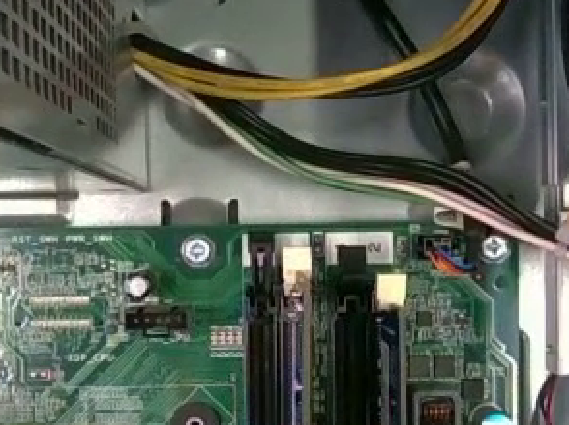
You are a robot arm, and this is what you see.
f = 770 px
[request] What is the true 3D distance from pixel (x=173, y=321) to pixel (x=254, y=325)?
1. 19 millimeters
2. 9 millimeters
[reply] 1. 19 millimeters
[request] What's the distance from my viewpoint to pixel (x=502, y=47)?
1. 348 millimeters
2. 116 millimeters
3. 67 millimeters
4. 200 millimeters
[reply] 4. 200 millimeters
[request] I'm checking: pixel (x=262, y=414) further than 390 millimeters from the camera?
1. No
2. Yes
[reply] 1. No
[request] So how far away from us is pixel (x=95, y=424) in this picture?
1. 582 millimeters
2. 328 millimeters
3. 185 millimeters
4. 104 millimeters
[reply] 3. 185 millimeters
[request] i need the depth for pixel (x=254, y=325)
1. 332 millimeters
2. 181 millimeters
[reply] 2. 181 millimeters
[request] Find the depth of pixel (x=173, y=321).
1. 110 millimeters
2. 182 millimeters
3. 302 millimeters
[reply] 2. 182 millimeters
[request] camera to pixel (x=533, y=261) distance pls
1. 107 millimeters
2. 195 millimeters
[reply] 2. 195 millimeters
